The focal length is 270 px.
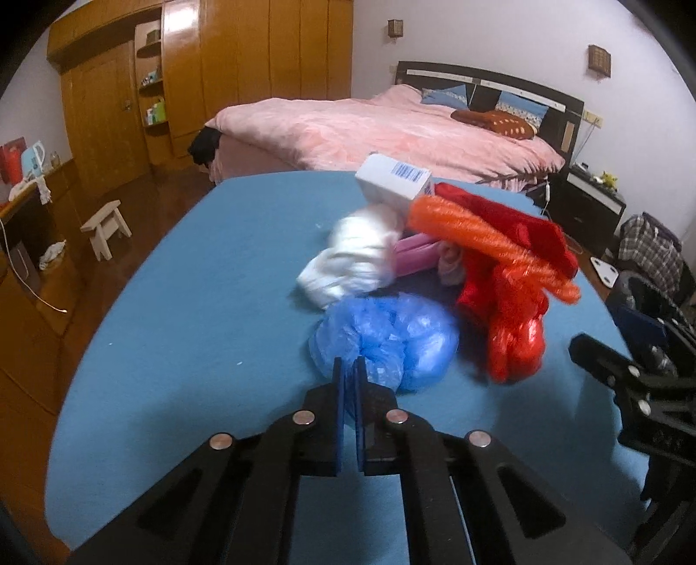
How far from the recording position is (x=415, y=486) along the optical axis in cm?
4.9

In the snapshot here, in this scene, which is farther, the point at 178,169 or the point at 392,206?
the point at 178,169

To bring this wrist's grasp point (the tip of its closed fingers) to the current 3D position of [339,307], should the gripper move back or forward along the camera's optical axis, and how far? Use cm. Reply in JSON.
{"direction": "forward", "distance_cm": 2.7}

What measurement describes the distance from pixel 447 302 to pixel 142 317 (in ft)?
0.911

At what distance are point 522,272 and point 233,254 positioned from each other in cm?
25.7

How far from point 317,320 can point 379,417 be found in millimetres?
126

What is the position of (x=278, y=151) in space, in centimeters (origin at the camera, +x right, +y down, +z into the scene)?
(-19.4, -40.3, 64.7)

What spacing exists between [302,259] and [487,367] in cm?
19.0

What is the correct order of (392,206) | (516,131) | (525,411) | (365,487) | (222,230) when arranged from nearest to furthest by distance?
(365,487)
(525,411)
(392,206)
(222,230)
(516,131)

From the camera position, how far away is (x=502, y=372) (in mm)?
150

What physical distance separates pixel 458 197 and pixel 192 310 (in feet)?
0.833

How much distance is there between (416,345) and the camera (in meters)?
0.147

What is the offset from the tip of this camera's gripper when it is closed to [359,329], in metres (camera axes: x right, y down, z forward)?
(0.007, -0.017, 0.013)

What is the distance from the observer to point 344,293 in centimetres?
18.7

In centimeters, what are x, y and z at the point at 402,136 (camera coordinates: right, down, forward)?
(14.6, -43.2, 61.7)

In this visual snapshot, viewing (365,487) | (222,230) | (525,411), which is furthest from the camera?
(222,230)

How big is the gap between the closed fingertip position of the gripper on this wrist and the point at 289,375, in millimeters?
55

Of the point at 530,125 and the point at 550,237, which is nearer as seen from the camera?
the point at 550,237

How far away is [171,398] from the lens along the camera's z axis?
145 mm

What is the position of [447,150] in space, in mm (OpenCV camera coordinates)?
(293, -430, 661)

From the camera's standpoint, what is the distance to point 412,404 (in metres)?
0.152

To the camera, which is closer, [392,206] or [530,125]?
[392,206]

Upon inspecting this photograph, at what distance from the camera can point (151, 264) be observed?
250mm

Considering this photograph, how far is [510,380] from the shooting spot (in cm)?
16.1

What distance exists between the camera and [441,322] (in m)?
0.158

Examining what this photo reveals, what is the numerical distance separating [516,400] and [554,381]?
47mm

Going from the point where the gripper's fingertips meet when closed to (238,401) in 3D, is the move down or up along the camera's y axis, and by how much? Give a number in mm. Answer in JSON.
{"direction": "down", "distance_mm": 32}
